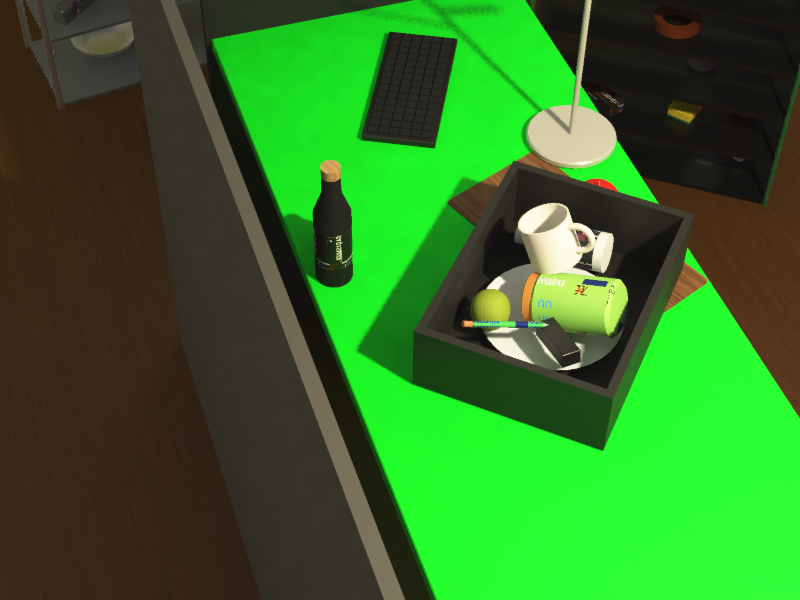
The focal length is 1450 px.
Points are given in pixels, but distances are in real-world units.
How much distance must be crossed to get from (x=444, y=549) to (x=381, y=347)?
372mm

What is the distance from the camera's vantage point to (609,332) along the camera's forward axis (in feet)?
7.025

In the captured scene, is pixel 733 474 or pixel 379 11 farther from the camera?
pixel 379 11

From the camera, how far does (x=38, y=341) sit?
10.895 feet

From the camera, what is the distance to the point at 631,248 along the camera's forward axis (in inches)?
91.75

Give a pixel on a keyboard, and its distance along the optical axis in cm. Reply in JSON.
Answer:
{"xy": [410, 90], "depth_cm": 260.4}

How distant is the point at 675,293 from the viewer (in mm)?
2294

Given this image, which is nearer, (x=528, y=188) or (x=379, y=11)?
(x=528, y=188)

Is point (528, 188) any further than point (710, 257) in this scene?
No

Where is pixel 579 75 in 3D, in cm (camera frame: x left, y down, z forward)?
(-30.1, -37.7, 243.0)

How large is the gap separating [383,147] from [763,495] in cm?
90.7

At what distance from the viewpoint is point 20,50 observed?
4042mm

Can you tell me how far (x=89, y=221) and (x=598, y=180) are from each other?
5.376ft

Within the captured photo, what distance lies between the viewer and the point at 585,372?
217.9cm

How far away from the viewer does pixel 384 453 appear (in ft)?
6.825

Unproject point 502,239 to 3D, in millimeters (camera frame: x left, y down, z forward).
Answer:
(-167, -99, 2366)

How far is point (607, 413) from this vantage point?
2022 mm

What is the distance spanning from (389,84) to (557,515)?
37.38 inches

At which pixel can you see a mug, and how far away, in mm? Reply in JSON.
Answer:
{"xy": [553, 238], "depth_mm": 2146}
